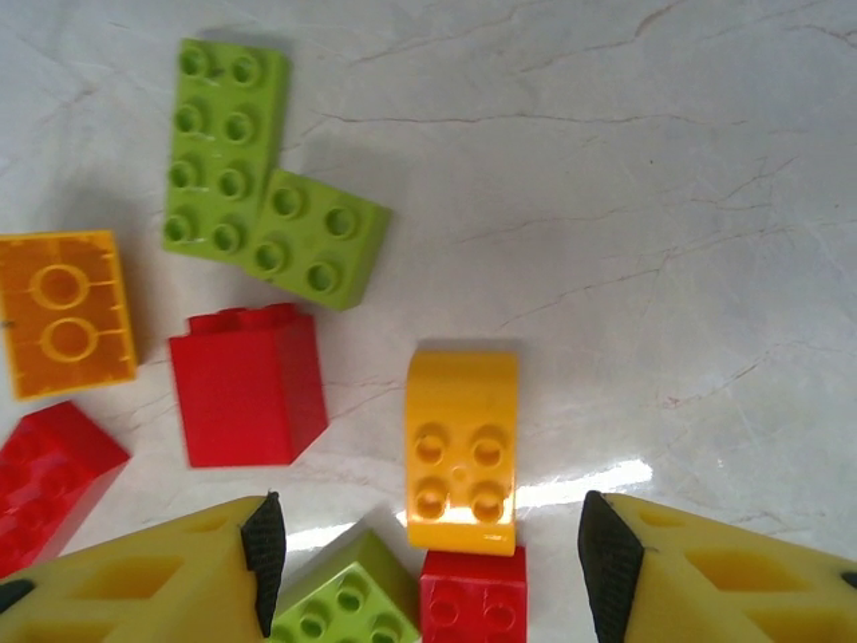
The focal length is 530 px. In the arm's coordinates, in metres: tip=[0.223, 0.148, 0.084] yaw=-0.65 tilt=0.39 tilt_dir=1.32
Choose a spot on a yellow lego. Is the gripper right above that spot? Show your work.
Yellow lego: pixel (462, 450)
Spot straight below the gripper: (461, 429)
Gap right in the picture: about 0.000 m
Gap up in the picture: about -0.007 m
Picture right, in the arm's axes = (cos(yaw), sin(yaw)) = (cos(-0.65), sin(-0.65)) = (0.796, -0.605)
Picture up, in the arm's axes = (-sin(yaw), cos(yaw)) = (0.605, 0.796)
Move = gap right * picture right + gap up * picture up = 0.000 * (0.796, -0.605) + (-0.007) * (0.605, 0.796) = (-0.004, -0.006) m
Goal = tip + move = (0.223, 0.148) + (-0.004, -0.006) = (0.219, 0.142) m
Distance to move = sqrt((-0.004)^2 + (-0.006)^2) = 0.007 m
Lined up (within 0.02 m)? 0.007 < 0.02, so yes
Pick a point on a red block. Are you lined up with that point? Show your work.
Red block: pixel (248, 381)
Spot straight below the gripper: (461, 429)
Gap right in the picture: about -0.056 m
Gap up in the picture: about 0.015 m
Picture right, in the arm's axes = (cos(yaw), sin(yaw)) = (cos(-0.65), sin(-0.65)) = (0.796, -0.605)
Picture up, in the arm's axes = (-sin(yaw), cos(yaw)) = (0.605, 0.796)
Move = gap right * picture right + gap up * picture up = -0.056 * (0.796, -0.605) + 0.015 * (0.605, 0.796) = (-0.036, 0.046) m
Goal = tip + move = (0.223, 0.148) + (-0.036, 0.046) = (0.187, 0.194) m
Distance to move = sqrt((-0.036)^2 + 0.046^2) = 0.058 m
Lined up (within 0.02 m)? 0.058 >= 0.02, so no
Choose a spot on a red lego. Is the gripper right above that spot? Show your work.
Red lego: pixel (476, 604)
Spot straight below the gripper: (461, 429)
Gap right in the picture: about 0.004 m
Gap up in the picture: about -0.055 m
Picture right, in the arm's axes = (cos(yaw), sin(yaw)) = (cos(-0.65), sin(-0.65)) = (0.796, -0.605)
Picture up, in the arm's axes = (-sin(yaw), cos(yaw)) = (0.605, 0.796)
Move = gap right * picture right + gap up * picture up = 0.004 * (0.796, -0.605) + (-0.055) * (0.605, 0.796) = (-0.030, -0.046) m
Goal = tip + move = (0.223, 0.148) + (-0.030, -0.046) = (0.193, 0.102) m
Distance to move = sqrt((-0.030)^2 + (-0.046)^2) = 0.055 m
Lined up (within 0.02 m)? 0.055 >= 0.02, so no
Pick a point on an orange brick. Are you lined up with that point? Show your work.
Orange brick: pixel (64, 312)
Spot straight below the gripper: (461, 429)
Gap right in the picture: about -0.118 m
Gap up in the picture: about 0.032 m
Picture right, in the arm's axes = (cos(yaw), sin(yaw)) = (cos(-0.65), sin(-0.65)) = (0.796, -0.605)
Picture up, in the arm's axes = (-sin(yaw), cos(yaw)) = (0.605, 0.796)
Move = gap right * picture right + gap up * picture up = -0.118 * (0.796, -0.605) + 0.032 * (0.605, 0.796) = (-0.075, 0.097) m
Goal = tip + move = (0.223, 0.148) + (-0.075, 0.097) = (0.148, 0.245) m
Distance to move = sqrt((-0.075)^2 + 0.097^2) = 0.123 m
Lined up (within 0.02 m)? 0.123 >= 0.02, so no
